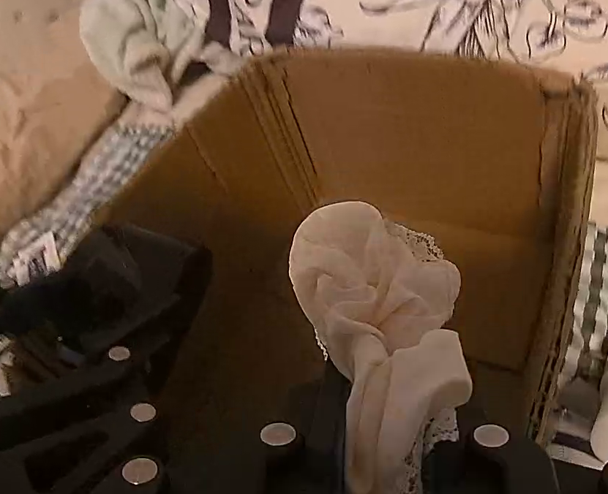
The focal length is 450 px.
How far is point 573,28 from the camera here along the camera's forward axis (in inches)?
11.04

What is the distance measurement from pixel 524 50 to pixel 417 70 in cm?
13.6

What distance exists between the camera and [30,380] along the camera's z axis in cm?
19.3

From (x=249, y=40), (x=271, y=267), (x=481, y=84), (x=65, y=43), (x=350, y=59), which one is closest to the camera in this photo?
(x=481, y=84)

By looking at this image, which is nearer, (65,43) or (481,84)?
(481,84)

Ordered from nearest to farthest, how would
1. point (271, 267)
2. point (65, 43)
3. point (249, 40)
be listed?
point (271, 267) < point (249, 40) < point (65, 43)

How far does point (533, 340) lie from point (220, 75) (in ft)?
1.82

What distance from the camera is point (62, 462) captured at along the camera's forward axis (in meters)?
0.09

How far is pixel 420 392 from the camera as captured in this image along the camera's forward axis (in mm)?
89

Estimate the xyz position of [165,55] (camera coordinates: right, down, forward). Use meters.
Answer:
(-0.206, -0.266, 0.584)

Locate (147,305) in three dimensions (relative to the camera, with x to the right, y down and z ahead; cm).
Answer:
(-6.0, 2.2, 16.4)

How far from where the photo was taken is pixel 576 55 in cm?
28.3

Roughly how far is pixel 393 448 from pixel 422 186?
25.9cm

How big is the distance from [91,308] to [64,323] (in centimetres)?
1.6

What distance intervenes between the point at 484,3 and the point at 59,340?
370 millimetres

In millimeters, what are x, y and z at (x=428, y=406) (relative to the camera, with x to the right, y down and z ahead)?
(25, 34, 88)

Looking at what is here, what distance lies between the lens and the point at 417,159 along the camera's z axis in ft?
0.98

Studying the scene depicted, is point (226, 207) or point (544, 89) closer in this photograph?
point (544, 89)

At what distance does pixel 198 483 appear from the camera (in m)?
0.07

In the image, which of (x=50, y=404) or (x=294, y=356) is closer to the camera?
(x=50, y=404)

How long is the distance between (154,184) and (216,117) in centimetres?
6.2

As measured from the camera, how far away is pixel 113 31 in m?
0.56

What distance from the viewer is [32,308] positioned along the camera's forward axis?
0.15 meters
